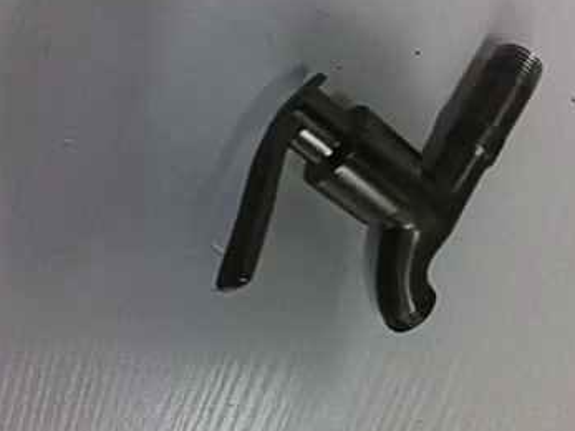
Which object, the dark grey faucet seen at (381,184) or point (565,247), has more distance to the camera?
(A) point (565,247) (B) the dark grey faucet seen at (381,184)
A
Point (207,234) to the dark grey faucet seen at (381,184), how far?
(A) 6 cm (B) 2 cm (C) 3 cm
A
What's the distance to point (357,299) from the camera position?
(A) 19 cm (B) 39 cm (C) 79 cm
A
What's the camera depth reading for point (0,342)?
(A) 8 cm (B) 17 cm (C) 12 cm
B
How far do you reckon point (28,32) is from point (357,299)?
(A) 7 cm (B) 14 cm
B
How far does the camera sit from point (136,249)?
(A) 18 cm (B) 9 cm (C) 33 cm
A
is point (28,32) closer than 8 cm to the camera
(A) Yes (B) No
B
